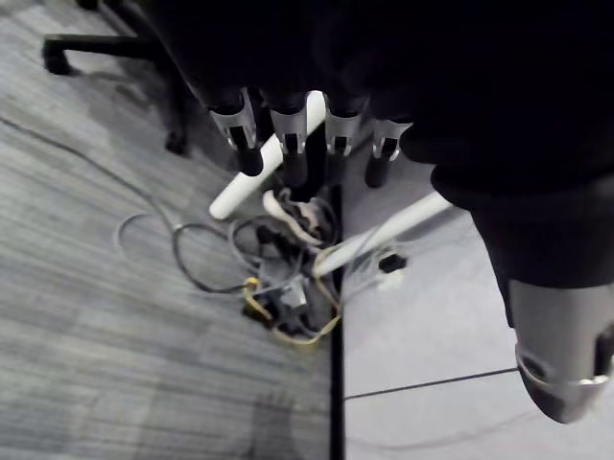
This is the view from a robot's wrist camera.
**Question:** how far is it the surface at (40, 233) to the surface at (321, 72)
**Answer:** Somewhere around 72.4 centimetres.

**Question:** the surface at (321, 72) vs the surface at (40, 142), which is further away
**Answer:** It's the surface at (40, 142).

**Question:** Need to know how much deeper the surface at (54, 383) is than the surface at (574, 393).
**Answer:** Around 40.1 centimetres deeper.

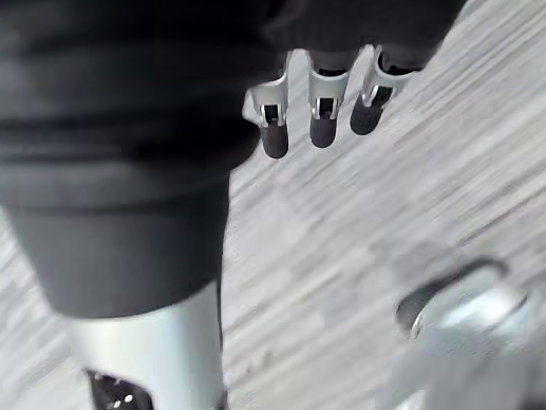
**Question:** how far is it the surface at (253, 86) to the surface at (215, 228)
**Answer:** Somewhere around 3.1 centimetres.

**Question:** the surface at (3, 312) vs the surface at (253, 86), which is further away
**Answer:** It's the surface at (3, 312).

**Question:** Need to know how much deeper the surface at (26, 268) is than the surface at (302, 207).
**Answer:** Around 16.7 centimetres deeper.

